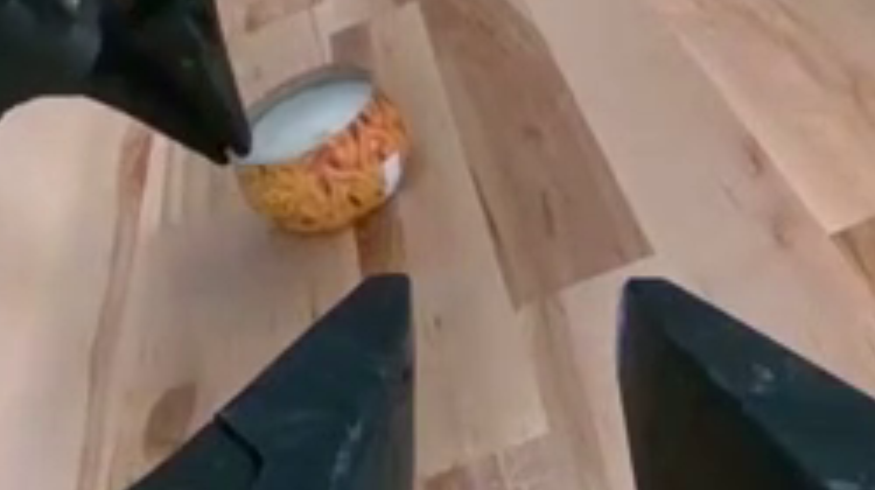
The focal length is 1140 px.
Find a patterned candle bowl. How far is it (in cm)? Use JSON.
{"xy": [323, 162], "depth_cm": 38.7}
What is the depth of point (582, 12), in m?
0.47
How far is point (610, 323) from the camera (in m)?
0.31
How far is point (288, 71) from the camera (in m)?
0.52
